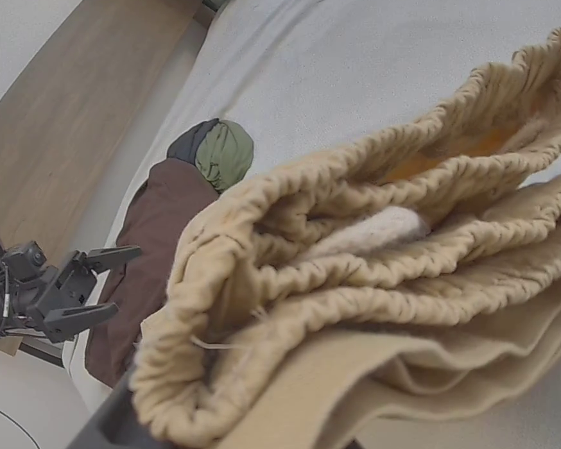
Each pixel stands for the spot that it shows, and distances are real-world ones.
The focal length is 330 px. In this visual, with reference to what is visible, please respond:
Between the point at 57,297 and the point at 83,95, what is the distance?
2.795 ft

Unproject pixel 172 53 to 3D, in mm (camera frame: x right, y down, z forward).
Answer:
(-401, -644, 1106)

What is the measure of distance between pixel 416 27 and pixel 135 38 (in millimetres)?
1041

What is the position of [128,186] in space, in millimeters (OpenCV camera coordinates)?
(-477, -106, 975)

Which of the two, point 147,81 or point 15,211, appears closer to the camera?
point 15,211

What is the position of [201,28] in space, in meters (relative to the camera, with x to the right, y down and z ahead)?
(-0.311, -0.810, 1.200)

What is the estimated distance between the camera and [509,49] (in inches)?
9.60

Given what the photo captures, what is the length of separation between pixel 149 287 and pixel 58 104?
2.422 feet

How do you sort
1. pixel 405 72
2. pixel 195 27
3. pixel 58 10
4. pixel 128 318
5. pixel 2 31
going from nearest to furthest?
pixel 405 72 → pixel 128 318 → pixel 2 31 → pixel 58 10 → pixel 195 27

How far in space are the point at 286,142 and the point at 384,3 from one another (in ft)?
0.808

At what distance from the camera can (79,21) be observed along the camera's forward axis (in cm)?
85.5

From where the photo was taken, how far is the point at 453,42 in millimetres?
294

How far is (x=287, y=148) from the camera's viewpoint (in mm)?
445

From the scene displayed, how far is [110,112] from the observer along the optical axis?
93.0 cm

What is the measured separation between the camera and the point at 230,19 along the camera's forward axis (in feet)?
3.191

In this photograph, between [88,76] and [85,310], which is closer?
[85,310]

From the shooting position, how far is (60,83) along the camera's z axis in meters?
0.822

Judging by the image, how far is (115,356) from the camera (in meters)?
0.437

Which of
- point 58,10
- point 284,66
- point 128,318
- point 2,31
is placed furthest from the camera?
point 58,10

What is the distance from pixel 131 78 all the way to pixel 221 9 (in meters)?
0.489

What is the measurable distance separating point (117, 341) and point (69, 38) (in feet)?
3.215

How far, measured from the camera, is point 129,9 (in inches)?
38.36

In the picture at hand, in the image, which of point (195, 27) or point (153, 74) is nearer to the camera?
point (153, 74)
